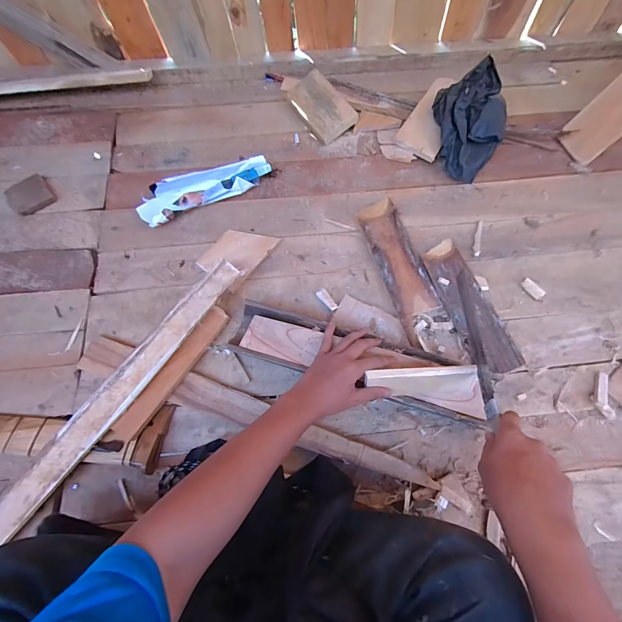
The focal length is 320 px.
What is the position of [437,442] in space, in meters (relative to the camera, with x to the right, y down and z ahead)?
(0.197, 0.206, 0.500)

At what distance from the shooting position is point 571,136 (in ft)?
2.295

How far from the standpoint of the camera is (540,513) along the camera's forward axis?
10.89 inches

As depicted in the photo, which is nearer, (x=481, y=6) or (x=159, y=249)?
(x=159, y=249)

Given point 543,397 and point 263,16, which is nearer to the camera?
point 543,397

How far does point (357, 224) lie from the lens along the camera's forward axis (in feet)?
2.101

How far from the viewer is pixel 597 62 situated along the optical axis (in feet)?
2.706

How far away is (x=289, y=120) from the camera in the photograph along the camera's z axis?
2.422 ft

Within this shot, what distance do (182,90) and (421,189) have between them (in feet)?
2.011

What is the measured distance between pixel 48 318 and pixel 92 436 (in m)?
0.247

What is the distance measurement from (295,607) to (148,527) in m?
0.145

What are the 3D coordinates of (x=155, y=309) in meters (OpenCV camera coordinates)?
(-0.281, -0.003, 0.580)

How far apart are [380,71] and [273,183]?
17.04 inches

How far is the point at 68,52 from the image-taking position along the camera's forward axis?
2.323ft

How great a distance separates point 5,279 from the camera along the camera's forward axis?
23.54 inches

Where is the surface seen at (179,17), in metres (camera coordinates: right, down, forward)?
(-0.288, -0.643, 0.702)

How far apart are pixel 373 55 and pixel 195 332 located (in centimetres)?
79.3

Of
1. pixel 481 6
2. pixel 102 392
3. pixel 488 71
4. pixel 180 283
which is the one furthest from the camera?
pixel 481 6

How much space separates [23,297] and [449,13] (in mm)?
1110

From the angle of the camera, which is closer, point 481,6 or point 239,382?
point 239,382

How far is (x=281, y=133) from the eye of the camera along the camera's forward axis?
2.404ft

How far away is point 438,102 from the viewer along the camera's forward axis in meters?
0.657

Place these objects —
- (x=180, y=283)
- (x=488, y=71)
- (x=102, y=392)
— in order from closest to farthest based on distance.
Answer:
(x=102, y=392)
(x=180, y=283)
(x=488, y=71)
